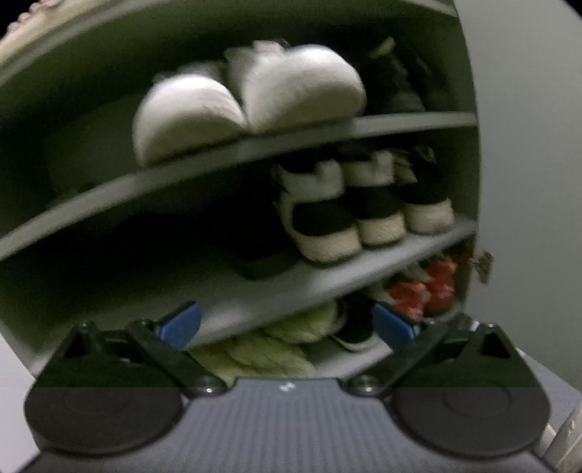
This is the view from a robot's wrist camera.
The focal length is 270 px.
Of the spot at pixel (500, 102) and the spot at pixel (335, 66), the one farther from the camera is the spot at pixel (500, 102).
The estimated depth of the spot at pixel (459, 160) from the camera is 37.8 cm.
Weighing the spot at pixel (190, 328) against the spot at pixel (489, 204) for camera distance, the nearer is the spot at pixel (190, 328).
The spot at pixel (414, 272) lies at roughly 45.0 cm from the camera.
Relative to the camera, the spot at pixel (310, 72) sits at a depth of 18.8 cm.
